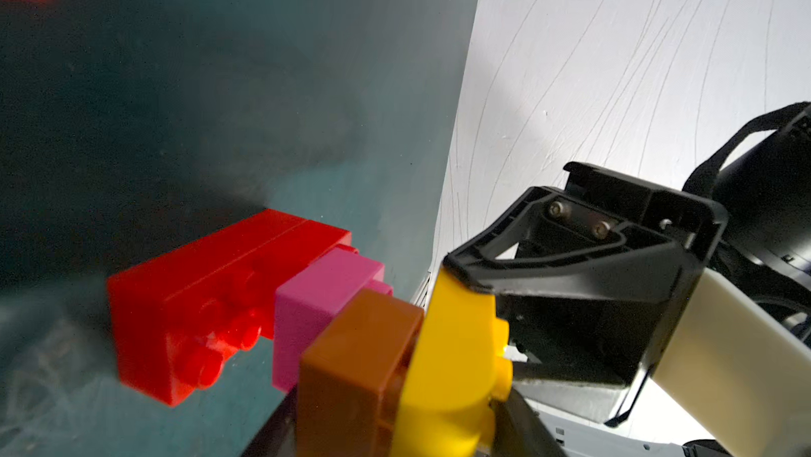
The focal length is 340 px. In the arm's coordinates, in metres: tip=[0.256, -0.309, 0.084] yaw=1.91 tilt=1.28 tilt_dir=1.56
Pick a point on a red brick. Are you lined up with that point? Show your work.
Red brick: pixel (197, 312)
Spot straight below the gripper: (284, 358)
Gap right in the image ≈ -0.002 m
Gap up in the image ≈ 0.021 m
Image right, in the arm's axes = (cos(yaw), sin(yaw)) = (cos(1.91), sin(1.91)) = (-0.333, 0.943)
Image up, in the arm's axes = (-sin(yaw), cos(yaw)) = (-0.943, -0.333)
Move = gap right × image right + gap up × image up = -0.002 × (-0.333, 0.943) + 0.021 × (-0.943, -0.333) = (-0.019, -0.009) m
Goal = tip + move = (0.256, -0.309) + (-0.019, -0.009) = (0.237, -0.318) m
Distance to move = √((-0.019)² + (-0.009)²) = 0.021 m
Lined up (within 0.02 m)? 0.021 ≥ 0.02, so no
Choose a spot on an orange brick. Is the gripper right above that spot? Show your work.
Orange brick: pixel (355, 379)
Spot straight below the gripper: (284, 358)
Gap right in the image ≈ -0.007 m (measured parallel to the ground, though from here the point appears right of the landing spot)
Gap up in the image ≈ 0.030 m (measured parallel to the ground, though from here the point appears below the landing spot)
Image right, in the arm's axes = (cos(yaw), sin(yaw)) = (cos(1.91), sin(1.91)) = (-0.333, 0.943)
Image up, in the arm's axes = (-sin(yaw), cos(yaw)) = (-0.943, -0.333)
Move = gap right × image right + gap up × image up = -0.007 × (-0.333, 0.943) + 0.030 × (-0.943, -0.333) = (-0.026, -0.017) m
Goal = tip + move = (0.256, -0.309) + (-0.026, -0.017) = (0.230, -0.326) m
Distance to move = √((-0.026)² + (-0.017)²) = 0.031 m
Lined up (within 0.02 m)? 0.031 ≥ 0.02, so no
